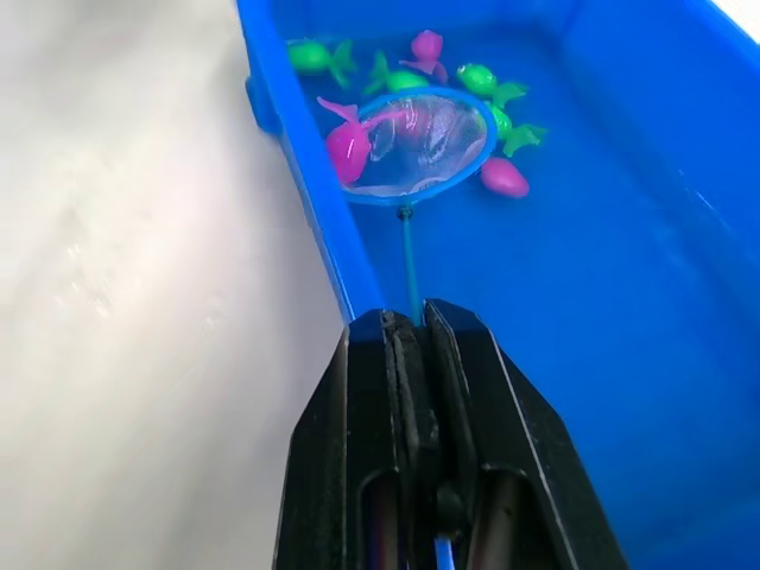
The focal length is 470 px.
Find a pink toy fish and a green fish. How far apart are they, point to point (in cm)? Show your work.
Pink toy fish: at (502, 178), depth: about 22.3 cm
Green fish: at (310, 56), depth: about 24.5 cm
Difference across the image: about 11.9 cm
Depth difference = 24.5 - 22.3 = 2.2 cm
Straight-line distance = sqrt(difference across the image^2 + depth difference^2) = sqrt(11.9^2 + 2.2^2) = 12.1 cm
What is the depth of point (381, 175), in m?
0.202
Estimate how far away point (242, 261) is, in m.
0.217
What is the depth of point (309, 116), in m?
0.165
